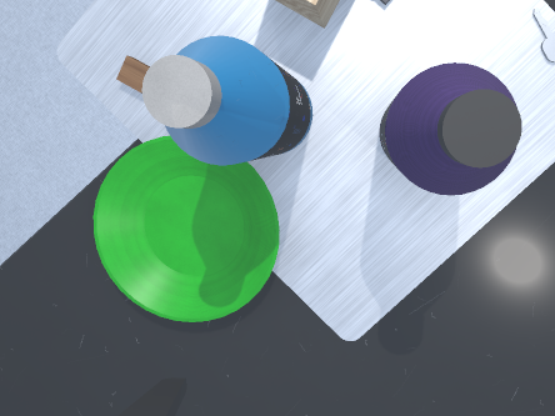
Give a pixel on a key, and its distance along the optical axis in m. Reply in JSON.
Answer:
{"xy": [553, 40], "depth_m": 0.319}

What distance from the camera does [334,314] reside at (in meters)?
0.393

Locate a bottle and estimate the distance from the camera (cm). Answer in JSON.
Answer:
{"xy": [461, 129], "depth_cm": 16.4}

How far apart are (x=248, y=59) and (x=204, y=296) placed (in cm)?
23.3

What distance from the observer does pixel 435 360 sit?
0.383 metres

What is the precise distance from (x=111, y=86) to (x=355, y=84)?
0.207 m

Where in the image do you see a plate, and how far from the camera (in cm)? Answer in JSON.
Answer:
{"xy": [185, 231], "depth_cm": 40.3}

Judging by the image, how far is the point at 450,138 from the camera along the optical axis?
0.166m

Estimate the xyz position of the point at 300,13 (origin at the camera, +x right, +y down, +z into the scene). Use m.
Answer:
(0.019, -0.154, 0.350)

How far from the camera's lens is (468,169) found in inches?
7.65

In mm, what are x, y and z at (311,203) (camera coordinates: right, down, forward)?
(31, -4, 381)

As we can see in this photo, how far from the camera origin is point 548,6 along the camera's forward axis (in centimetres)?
31.9

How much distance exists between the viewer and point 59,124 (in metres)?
1.458

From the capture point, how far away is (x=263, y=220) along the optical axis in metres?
0.376

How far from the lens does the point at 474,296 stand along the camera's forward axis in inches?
14.44
